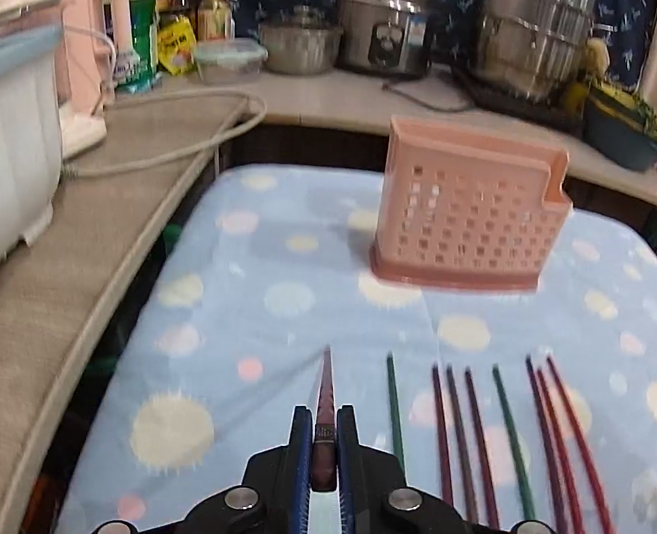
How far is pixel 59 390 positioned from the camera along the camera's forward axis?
8.15 inches

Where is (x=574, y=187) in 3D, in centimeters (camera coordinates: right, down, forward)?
(54.4, -18.9, 80.0)

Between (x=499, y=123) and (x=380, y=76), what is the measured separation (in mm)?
294

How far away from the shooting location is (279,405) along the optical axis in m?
0.287

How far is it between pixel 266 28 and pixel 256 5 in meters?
0.390

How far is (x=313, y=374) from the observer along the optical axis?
1.021 feet

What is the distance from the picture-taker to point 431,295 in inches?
15.41

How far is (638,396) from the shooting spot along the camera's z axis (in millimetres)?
309

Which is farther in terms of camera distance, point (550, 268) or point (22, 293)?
point (550, 268)

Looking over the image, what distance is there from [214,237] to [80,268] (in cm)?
16.4

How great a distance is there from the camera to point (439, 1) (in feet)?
3.267

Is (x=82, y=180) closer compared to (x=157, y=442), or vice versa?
(x=157, y=442)

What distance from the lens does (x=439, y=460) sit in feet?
0.857

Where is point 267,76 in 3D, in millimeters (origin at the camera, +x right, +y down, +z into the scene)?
(-131, -418, 834)

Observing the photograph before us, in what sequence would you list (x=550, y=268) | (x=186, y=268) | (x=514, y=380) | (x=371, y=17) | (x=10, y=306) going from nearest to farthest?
(x=10, y=306) → (x=514, y=380) → (x=186, y=268) → (x=550, y=268) → (x=371, y=17)

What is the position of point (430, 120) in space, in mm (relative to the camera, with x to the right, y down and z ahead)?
(183, -268, 708)

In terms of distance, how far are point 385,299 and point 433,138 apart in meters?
0.158

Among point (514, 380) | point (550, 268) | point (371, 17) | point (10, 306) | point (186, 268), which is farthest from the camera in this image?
point (371, 17)

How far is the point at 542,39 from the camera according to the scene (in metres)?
0.692

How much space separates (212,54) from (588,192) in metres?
0.849

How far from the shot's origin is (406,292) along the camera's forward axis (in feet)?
1.288

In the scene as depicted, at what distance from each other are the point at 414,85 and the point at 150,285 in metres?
0.774
